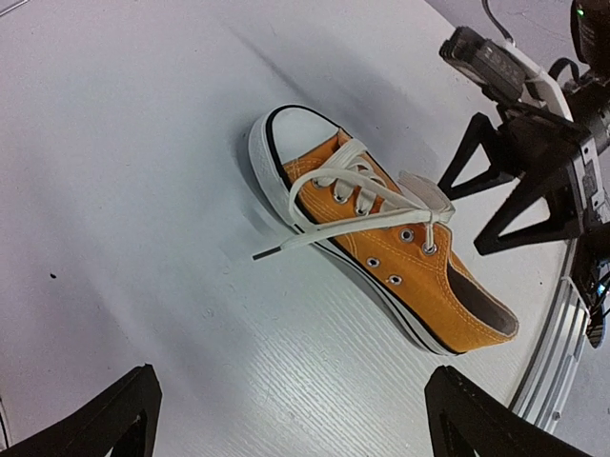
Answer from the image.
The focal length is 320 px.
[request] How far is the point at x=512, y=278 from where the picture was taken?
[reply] I'd estimate 30.5 centimeters.
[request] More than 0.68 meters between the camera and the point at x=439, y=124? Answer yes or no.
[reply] No.
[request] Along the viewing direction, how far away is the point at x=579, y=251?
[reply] Estimated at 35.6 centimeters.
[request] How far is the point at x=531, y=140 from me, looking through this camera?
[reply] Approximately 17.7 centimeters.
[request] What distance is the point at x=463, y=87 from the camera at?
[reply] Around 39.4 centimeters.
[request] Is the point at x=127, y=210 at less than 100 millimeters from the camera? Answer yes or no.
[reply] No.
